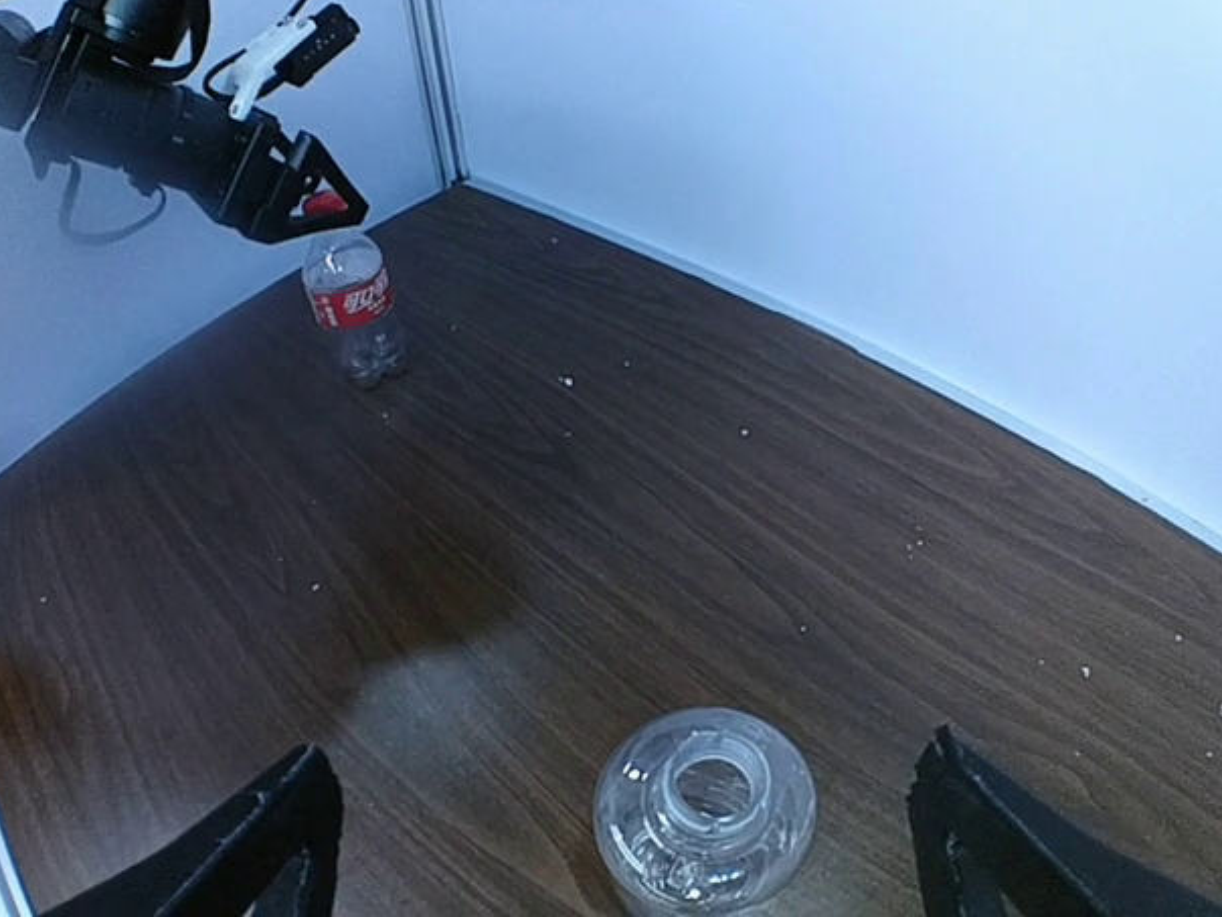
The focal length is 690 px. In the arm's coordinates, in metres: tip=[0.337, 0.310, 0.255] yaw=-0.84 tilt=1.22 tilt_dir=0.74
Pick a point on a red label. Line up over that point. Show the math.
Red label: pixel (353, 308)
Spot straight below the gripper: (646, 887)
Offset right in the image ≈ -0.199 m
Offset up in the image ≈ 0.367 m
Image right, in the arm's axes = (cos(yaw), sin(yaw)) = (cos(-0.84), sin(-0.84)) = (0.667, -0.745)
Image up, in the arm's axes = (-sin(yaw), cos(yaw)) = (0.745, 0.667)
Move = offset right × image right + offset up × image up = -0.199 × (0.667, -0.745) + 0.367 × (0.745, 0.667) = (0.141, 0.393) m
Goal = tip + move = (0.337, 0.310) + (0.141, 0.393) = (0.478, 0.703) m
Length of the move = √(0.141² + 0.393²) = 0.418 m
Already lined up (within 0.02 m)? 0.418 ≥ 0.02, so no
